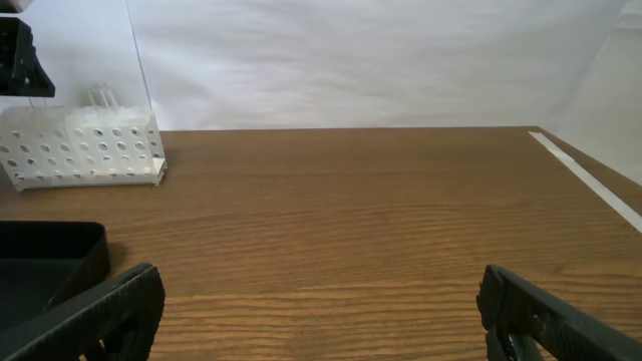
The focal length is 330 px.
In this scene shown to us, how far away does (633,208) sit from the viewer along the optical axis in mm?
446

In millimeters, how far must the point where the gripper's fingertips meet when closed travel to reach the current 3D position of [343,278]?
234

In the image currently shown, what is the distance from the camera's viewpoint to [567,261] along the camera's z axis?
1.164ft

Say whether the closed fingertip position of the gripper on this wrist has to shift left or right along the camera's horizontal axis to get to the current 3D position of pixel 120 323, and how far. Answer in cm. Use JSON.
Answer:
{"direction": "left", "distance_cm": 4.9}

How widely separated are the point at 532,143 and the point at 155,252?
654 millimetres

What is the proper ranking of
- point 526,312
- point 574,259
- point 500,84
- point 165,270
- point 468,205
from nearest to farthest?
point 526,312
point 165,270
point 574,259
point 468,205
point 500,84

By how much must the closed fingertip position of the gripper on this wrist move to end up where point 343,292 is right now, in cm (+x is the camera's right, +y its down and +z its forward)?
(2.2, 7.2, 21.0)

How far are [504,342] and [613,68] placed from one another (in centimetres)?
81.0

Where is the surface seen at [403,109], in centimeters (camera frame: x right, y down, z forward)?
(16.4, -14.4, 63.8)

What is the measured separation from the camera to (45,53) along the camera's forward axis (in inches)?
20.29

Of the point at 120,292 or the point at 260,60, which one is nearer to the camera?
the point at 120,292

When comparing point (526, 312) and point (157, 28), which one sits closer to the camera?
point (526, 312)

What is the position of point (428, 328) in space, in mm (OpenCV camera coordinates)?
(93, 124, 280)

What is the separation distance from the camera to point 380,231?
0.39 metres

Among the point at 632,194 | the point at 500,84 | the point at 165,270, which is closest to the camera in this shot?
the point at 165,270

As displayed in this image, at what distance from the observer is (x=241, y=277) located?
32.0cm

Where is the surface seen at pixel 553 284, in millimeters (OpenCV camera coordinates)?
(234, 101, 326)

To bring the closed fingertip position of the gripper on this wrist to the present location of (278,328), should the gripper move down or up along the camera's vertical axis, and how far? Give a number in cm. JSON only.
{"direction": "down", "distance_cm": 9.1}

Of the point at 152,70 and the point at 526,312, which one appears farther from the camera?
the point at 152,70

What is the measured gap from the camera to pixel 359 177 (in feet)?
1.60

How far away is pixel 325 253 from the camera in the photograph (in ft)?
1.16

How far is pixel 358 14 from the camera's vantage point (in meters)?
0.54

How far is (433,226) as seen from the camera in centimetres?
39.8

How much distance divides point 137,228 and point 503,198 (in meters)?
0.47

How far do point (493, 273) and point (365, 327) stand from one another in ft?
0.69

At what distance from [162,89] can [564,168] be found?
0.69m

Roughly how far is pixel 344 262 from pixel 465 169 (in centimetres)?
29.1
